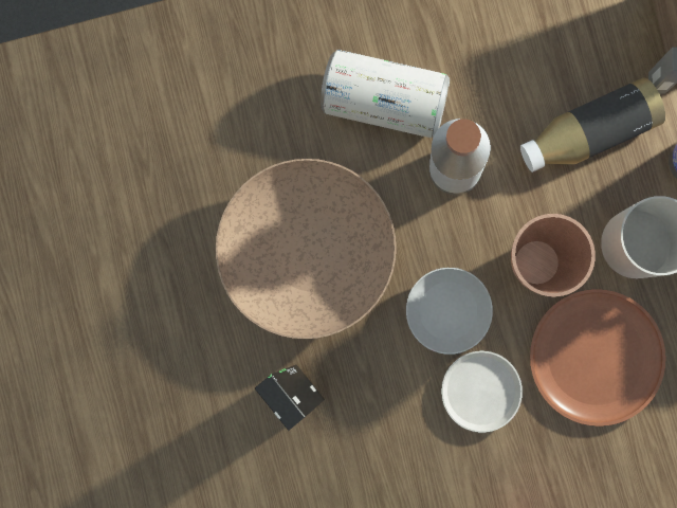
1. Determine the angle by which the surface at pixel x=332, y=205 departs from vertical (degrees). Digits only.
61
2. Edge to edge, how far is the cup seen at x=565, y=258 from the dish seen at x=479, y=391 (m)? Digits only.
0.076
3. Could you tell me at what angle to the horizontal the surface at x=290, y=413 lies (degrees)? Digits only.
0
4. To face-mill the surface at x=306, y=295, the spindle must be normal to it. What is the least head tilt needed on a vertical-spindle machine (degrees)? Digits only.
26
